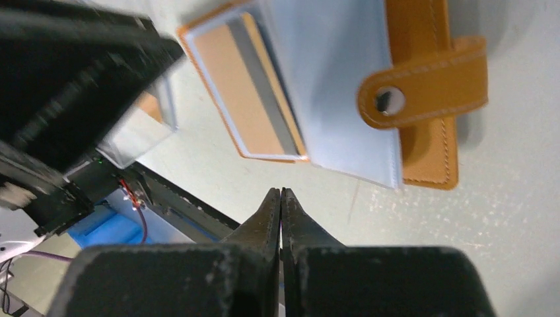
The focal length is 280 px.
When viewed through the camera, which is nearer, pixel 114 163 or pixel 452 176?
pixel 452 176

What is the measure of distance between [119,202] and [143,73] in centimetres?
65.0

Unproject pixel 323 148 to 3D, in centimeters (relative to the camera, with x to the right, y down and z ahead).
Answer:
(2.3, -0.6, 15.7)

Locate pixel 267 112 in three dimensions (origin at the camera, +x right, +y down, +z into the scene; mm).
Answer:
(-9, -29, 175)

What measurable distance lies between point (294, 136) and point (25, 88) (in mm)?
124

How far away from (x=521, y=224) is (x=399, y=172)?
62mm

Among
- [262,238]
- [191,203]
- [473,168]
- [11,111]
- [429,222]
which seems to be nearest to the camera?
[262,238]

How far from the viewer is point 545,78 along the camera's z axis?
96 millimetres

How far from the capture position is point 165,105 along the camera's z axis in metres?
0.27

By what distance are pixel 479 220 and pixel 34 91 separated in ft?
0.68

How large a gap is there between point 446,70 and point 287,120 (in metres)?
0.09

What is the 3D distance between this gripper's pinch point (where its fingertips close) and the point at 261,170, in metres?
0.09

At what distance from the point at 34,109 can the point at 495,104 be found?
180 mm

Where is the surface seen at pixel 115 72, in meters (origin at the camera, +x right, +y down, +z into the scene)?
(-0.074, -0.039, 0.125)

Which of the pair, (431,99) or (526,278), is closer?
(431,99)

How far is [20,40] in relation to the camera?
0.10 m

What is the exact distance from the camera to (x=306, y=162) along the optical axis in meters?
0.19

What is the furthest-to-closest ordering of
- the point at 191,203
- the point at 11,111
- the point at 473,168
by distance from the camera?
the point at 191,203 → the point at 473,168 → the point at 11,111

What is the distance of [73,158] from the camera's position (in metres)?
0.12

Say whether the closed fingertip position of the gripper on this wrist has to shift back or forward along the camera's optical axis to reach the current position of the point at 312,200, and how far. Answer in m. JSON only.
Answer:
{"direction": "forward", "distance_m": 0.067}

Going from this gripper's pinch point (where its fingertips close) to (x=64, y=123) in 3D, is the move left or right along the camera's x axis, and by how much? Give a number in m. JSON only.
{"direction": "left", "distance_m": 0.093}

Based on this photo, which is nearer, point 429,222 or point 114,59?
point 114,59

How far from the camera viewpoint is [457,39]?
10.1cm

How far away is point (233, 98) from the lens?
188 millimetres

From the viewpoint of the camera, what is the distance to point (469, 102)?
9.1cm

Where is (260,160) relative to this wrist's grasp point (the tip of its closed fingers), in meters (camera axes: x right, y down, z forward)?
(-0.017, -0.016, 0.077)

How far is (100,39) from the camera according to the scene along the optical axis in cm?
11.5
